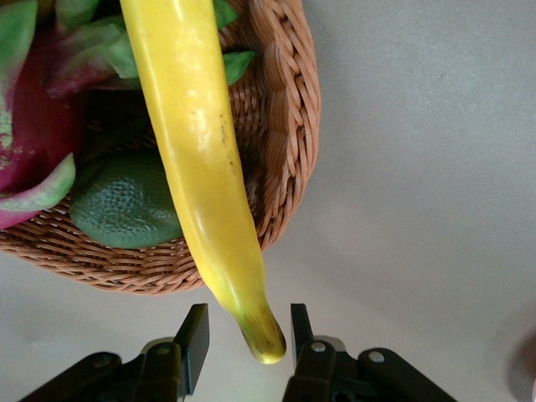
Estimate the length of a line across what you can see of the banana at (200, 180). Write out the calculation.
Physical size ~ 3.5 cm
Endpoints: (169, 188), (242, 171)
Size in pixels = sqrt((242 - 169)**2 + (188 - 171)**2) = 75 px
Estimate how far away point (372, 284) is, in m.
0.28
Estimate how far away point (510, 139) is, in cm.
21.4
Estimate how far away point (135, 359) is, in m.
0.12
